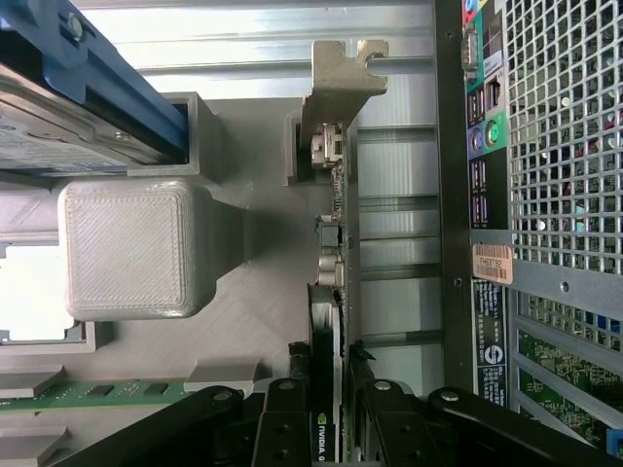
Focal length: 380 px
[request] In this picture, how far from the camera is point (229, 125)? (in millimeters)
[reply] 215
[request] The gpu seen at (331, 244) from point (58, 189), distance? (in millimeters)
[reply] 163
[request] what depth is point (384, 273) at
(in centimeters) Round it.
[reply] 22
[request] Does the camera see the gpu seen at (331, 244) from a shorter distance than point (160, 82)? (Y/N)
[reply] Y
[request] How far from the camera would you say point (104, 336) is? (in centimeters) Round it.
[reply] 21
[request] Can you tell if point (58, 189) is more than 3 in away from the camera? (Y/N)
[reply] Y
